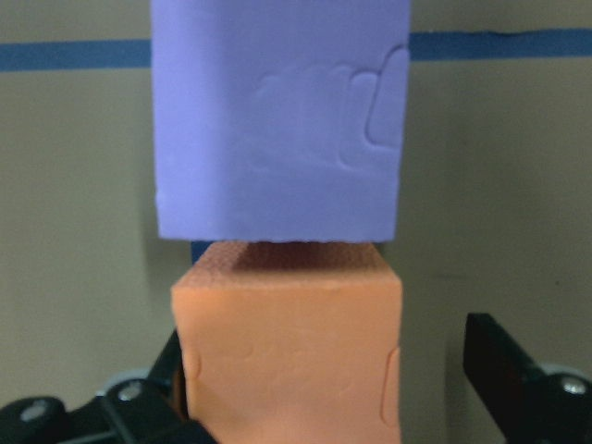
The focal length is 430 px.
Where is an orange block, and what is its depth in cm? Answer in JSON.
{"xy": [289, 326], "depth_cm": 11.1}
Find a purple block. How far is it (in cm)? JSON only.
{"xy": [280, 92], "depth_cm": 9.9}
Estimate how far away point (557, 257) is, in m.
0.166
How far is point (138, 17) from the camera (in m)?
0.154
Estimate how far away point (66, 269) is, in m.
0.169
